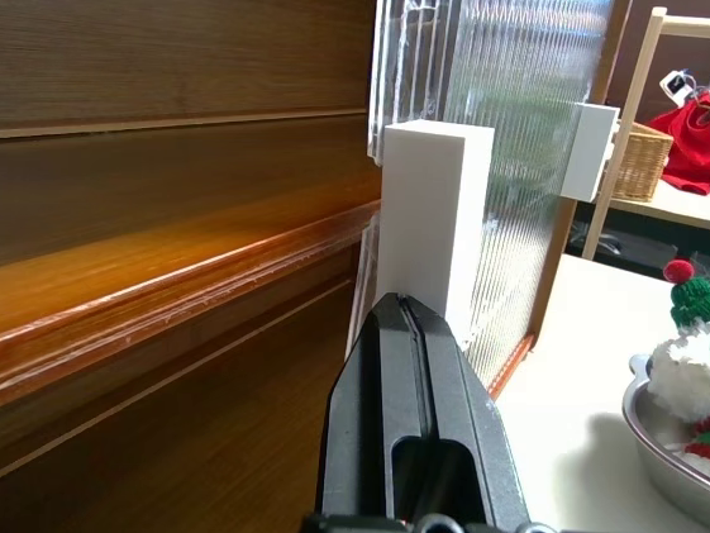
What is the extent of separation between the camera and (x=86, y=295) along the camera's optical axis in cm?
11.3

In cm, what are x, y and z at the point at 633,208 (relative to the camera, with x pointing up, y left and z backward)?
(11.4, -54.5, -96.6)

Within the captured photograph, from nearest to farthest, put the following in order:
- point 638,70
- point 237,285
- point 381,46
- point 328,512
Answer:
point 328,512, point 381,46, point 237,285, point 638,70

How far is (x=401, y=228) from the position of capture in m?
0.103

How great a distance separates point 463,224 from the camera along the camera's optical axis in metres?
0.101

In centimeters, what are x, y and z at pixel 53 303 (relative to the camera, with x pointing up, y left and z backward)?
(-0.8, 6.5, -10.9)

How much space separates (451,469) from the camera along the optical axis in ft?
0.219

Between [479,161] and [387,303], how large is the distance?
0.034 m

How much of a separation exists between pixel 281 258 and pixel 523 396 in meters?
0.270

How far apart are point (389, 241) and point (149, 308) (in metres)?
0.060

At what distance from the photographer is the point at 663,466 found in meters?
0.261

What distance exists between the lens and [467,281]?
114 millimetres

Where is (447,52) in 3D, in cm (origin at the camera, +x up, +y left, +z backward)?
(4.6, -2.0, -10.8)

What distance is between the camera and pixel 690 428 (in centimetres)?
27.7

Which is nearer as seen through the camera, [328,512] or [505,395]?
[328,512]

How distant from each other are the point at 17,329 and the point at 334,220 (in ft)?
0.295

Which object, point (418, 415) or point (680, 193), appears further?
point (680, 193)

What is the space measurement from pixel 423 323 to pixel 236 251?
63 mm

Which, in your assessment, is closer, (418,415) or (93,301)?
(418,415)

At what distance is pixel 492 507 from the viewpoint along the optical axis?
6.1 centimetres

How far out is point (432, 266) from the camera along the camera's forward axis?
10.3cm

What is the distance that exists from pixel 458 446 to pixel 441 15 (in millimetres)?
85

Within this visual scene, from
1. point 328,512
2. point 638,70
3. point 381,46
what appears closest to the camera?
point 328,512
